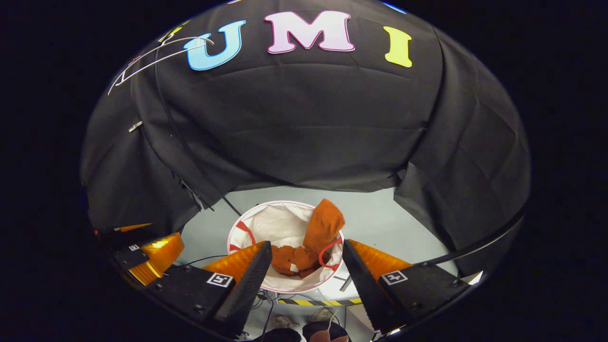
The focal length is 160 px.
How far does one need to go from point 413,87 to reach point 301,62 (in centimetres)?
56.3

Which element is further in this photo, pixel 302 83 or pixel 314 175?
pixel 314 175

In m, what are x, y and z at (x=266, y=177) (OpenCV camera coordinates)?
(-0.287, 0.025, 1.083)

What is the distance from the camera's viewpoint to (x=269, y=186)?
1163 millimetres

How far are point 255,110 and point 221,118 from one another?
18.2 cm

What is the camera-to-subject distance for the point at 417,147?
820 mm

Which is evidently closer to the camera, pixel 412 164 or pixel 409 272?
pixel 409 272

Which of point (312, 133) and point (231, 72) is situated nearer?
point (231, 72)

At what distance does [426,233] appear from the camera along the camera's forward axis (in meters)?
0.871

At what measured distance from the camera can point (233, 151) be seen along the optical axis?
781 mm

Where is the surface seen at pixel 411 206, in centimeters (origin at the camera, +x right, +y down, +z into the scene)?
(87.3, 29.6, 101.7)

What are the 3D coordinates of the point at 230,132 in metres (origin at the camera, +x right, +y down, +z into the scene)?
(-0.386, -0.247, 0.683)

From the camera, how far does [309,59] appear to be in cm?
43.3

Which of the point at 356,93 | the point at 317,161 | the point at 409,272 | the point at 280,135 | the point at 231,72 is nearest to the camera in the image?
the point at 409,272

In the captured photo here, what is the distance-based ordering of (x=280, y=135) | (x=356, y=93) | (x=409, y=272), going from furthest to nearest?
(x=280, y=135)
(x=356, y=93)
(x=409, y=272)

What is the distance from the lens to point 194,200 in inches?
42.32

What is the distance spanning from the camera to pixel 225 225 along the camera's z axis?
1035 millimetres

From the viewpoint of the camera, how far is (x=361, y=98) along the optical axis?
579 mm

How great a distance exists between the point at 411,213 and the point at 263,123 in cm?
131.2

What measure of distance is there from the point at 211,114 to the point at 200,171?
509 millimetres

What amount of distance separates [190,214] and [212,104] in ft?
3.754

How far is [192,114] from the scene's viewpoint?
55.9cm

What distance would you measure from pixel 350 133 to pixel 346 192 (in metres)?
0.613
